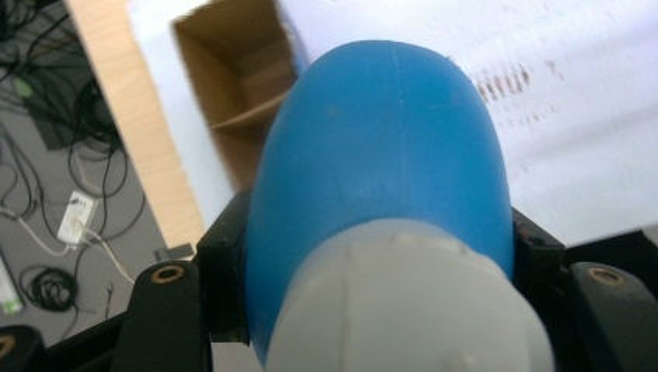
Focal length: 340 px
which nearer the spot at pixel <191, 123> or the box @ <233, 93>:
the box @ <233, 93>
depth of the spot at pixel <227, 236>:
8.9 centimetres
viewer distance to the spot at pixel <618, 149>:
43.5 centimetres
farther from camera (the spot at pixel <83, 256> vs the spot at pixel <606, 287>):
the spot at pixel <83, 256>
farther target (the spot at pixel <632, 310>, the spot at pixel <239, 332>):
the spot at pixel <239, 332>
